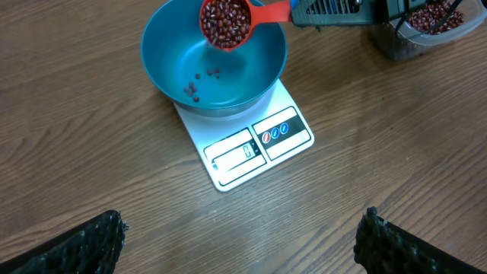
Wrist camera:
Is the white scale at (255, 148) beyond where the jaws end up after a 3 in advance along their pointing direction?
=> yes
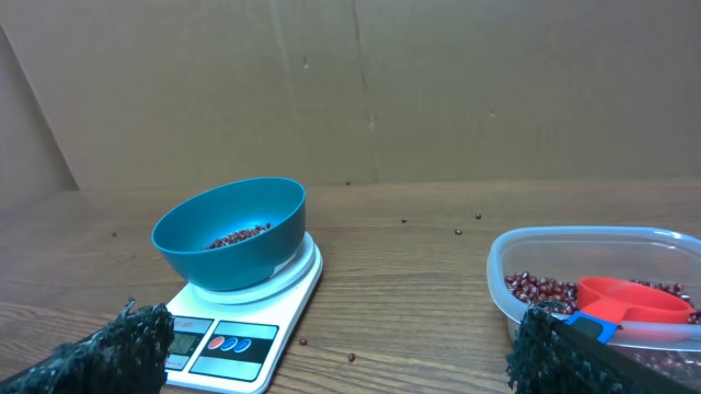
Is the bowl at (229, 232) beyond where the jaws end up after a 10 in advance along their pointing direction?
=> yes
